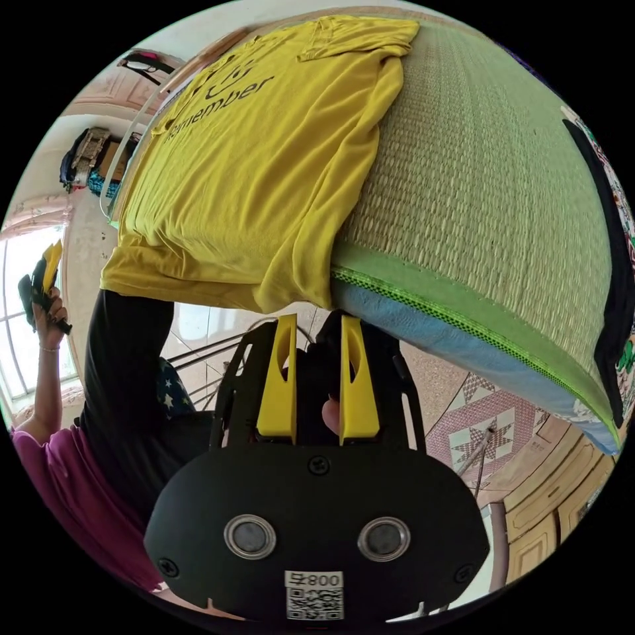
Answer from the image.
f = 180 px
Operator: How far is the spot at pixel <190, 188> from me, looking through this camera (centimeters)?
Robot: I'd say 15 centimeters.
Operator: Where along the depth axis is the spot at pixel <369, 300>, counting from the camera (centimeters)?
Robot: 12 centimeters from the camera.
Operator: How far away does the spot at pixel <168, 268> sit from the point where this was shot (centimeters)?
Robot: 27 centimeters, roughly.
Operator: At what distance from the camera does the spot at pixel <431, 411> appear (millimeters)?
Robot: Looks like 663 millimeters.
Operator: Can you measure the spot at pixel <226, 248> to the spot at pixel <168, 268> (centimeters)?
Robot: About 24 centimeters apart.
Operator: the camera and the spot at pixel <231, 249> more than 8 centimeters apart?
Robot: Yep
